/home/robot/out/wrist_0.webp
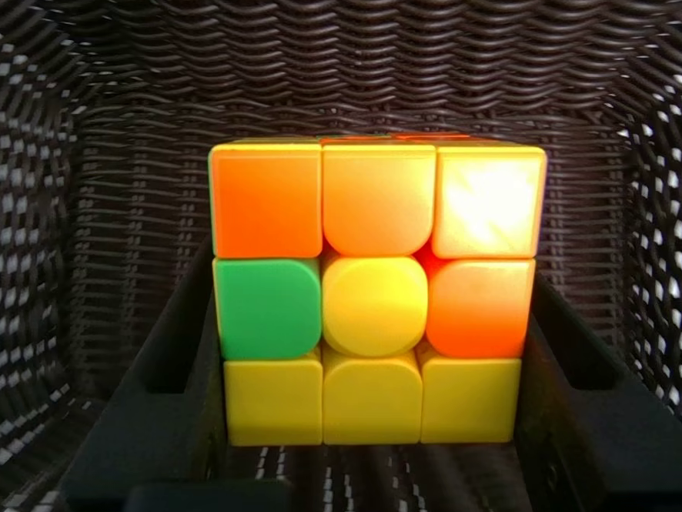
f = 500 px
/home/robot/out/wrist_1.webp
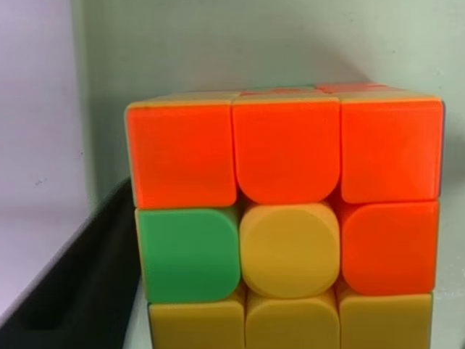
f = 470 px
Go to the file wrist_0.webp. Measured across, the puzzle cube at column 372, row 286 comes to 2 centimetres.
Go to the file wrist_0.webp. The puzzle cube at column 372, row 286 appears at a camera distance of 9 centimetres.
